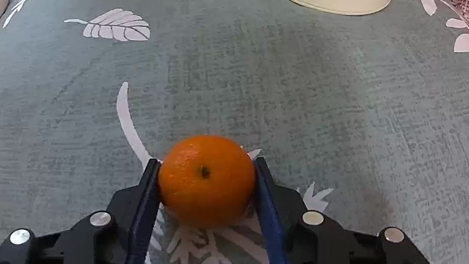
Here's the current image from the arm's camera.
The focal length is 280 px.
I'd like the distance from the camera to the orange fruit at pixel (205, 175). Report lengths in m. Roughly is fine.
Approximately 0.10 m.

Quick check: width of the orange fruit at pixel (205, 175) in m? Roughly is fine.
Roughly 0.04 m.

